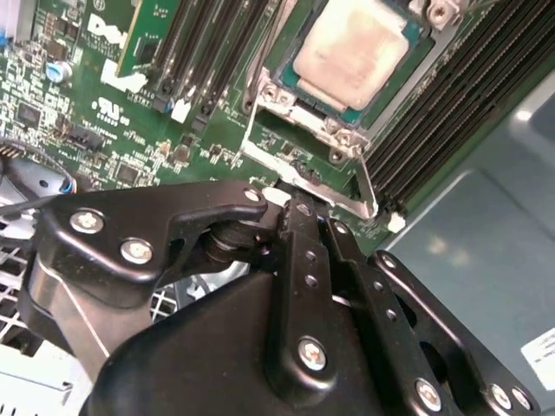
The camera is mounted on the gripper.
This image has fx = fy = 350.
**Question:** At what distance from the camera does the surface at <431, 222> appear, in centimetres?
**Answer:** 20.0

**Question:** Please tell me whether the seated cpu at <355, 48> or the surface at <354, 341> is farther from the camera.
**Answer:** seated cpu at <355, 48>

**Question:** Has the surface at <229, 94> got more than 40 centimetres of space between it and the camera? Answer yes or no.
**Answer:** no

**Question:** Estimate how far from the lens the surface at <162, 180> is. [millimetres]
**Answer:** 208

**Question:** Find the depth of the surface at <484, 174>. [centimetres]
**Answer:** 18.0

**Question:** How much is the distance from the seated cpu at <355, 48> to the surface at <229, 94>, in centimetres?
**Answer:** 6.6

